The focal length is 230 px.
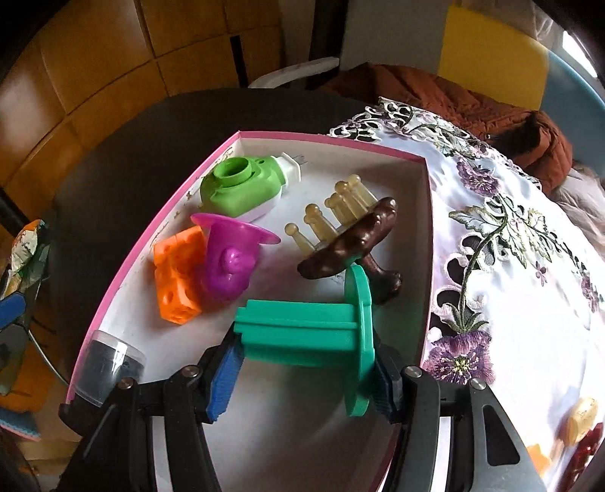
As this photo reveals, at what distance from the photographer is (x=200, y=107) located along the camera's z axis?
36.2 centimetres

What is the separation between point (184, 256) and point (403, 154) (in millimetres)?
193

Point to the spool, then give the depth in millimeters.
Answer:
(303, 333), 95 millimeters

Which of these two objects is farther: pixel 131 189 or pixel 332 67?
pixel 332 67

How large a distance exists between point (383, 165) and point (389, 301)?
0.409 ft

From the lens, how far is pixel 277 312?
0.332 ft

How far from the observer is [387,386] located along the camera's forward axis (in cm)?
7.0

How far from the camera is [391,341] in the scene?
12.1 centimetres

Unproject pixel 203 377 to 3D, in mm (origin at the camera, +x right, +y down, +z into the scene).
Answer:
(-36, 42, 73)

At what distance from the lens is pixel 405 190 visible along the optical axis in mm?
181

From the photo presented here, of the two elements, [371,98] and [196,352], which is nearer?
[196,352]

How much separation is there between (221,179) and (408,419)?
0.164 m

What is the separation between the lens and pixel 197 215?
12.5 cm

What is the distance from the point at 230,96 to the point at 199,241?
40.8cm

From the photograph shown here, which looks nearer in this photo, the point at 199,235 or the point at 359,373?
the point at 359,373

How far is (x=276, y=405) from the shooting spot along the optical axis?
0.109m

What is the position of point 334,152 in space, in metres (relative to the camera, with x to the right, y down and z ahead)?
(0.031, -0.102, 0.193)

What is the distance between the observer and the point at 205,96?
0.408 meters
